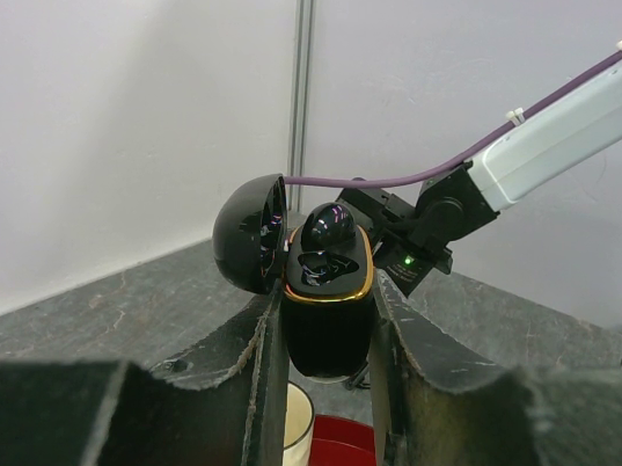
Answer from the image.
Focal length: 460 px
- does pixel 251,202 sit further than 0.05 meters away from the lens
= Yep.
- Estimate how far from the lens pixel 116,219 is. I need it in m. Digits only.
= 0.767
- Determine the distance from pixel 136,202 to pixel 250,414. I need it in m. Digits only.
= 0.778
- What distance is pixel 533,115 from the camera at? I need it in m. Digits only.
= 0.365
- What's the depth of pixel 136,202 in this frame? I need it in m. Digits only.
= 0.786
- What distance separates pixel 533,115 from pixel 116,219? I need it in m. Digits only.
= 0.651
